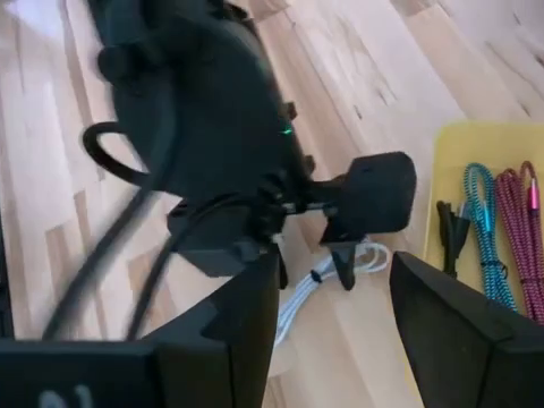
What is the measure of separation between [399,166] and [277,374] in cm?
19.6

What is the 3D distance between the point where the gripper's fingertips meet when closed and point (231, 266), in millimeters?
114

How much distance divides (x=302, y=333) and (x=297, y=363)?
0.076ft

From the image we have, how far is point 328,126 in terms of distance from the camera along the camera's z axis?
34.7 centimetres

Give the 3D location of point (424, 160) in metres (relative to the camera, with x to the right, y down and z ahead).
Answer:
(0.133, -0.038, 0.309)

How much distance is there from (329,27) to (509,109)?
194mm

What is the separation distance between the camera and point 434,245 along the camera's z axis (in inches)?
11.28

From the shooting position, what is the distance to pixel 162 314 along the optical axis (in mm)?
345

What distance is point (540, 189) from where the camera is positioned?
0.273m

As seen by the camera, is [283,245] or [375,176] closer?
[375,176]

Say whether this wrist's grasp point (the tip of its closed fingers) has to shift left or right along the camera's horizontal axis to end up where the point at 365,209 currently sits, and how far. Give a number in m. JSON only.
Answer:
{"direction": "right", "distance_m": 0.035}

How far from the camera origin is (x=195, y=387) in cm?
4.6

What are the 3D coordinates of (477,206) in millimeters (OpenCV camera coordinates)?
(161, 2, 274)

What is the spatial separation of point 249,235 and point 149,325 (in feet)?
0.691

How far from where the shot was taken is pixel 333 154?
0.336 metres

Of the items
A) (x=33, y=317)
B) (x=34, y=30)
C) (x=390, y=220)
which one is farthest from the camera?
(x=34, y=30)

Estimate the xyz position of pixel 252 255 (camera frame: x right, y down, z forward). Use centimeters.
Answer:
(-1.0, 2.7, 19.6)

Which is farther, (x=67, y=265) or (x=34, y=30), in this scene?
(x=34, y=30)

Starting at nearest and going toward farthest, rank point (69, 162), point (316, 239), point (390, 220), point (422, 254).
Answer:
point (390, 220)
point (422, 254)
point (316, 239)
point (69, 162)

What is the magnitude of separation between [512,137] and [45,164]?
0.489 meters

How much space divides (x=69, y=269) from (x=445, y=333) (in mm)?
406

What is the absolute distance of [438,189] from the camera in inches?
11.74

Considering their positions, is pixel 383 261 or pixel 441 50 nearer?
pixel 383 261

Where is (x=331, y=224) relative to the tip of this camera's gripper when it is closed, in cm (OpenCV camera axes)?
(2.0, -0.6, 13.0)

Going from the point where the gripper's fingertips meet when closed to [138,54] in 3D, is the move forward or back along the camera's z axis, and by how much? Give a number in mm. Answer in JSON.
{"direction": "forward", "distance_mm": 32}

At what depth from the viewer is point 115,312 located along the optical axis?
1.187 ft

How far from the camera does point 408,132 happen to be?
0.320 metres
